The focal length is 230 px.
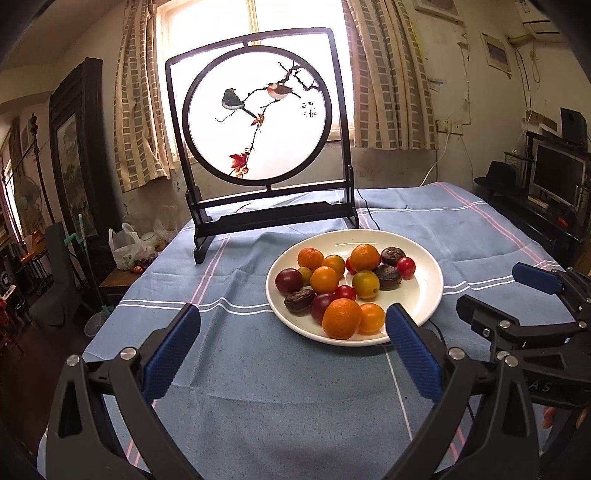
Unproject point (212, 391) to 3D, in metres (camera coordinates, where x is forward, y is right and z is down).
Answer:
(0.198, -0.087, 0.162)

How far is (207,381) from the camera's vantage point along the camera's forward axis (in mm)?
209

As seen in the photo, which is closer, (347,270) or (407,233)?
(347,270)

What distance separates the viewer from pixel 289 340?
25.8 centimetres

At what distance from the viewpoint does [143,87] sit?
2.543 ft

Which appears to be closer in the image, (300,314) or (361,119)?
(300,314)

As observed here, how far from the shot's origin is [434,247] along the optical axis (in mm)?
383

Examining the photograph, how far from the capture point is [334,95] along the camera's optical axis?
390mm

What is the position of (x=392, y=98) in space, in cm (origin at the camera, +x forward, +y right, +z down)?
(77.4, 43.7, -62.9)

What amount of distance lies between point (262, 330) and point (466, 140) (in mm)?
1440

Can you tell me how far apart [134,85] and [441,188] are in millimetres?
1491

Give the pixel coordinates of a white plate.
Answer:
(425,292)

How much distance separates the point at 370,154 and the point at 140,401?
1.219 metres

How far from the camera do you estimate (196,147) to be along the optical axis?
15.72 inches

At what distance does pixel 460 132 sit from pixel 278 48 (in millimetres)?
1187

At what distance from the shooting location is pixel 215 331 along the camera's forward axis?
27.3cm

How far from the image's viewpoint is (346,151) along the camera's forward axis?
0.426 meters
